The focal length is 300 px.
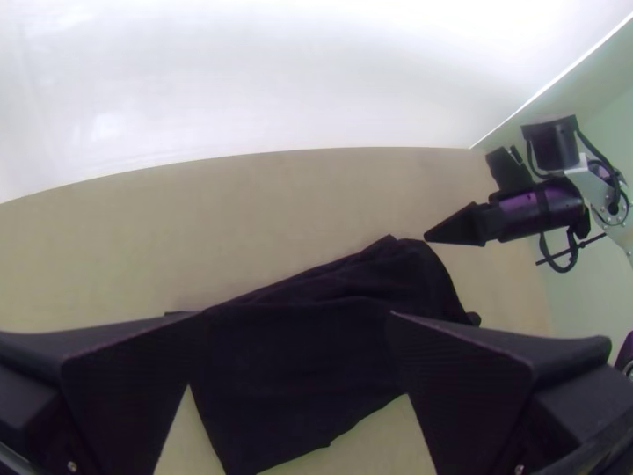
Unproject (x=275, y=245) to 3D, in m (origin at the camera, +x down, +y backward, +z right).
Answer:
(0.010, -0.350, -0.047)

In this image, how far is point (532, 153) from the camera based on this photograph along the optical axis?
269 millimetres

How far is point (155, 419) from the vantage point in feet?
0.212

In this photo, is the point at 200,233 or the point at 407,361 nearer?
the point at 407,361

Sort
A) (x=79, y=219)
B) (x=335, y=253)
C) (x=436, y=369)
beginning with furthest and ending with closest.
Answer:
(x=335, y=253)
(x=79, y=219)
(x=436, y=369)

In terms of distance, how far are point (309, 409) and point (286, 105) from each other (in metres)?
0.456

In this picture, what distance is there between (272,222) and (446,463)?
320mm

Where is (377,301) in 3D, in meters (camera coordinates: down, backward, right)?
(0.076, -0.354, 0.074)

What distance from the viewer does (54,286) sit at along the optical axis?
0.223m

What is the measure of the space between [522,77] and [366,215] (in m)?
0.682

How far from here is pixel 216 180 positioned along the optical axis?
348mm

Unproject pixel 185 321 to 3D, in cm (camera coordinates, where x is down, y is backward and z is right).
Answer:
(2.6, -8.5, -4.0)

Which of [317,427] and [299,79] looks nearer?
[317,427]

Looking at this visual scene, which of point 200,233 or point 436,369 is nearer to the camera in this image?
point 436,369

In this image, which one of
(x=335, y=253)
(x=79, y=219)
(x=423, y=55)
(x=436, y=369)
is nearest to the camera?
(x=436, y=369)

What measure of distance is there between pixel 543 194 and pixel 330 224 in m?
0.270

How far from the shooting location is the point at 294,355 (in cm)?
30.1

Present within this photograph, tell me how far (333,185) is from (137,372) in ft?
1.260

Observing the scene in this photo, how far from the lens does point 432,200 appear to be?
510 millimetres

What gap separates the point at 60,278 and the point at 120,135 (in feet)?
0.822

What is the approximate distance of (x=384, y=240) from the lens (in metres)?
0.408

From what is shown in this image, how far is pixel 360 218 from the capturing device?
1.375 feet

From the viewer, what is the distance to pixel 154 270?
0.921 feet
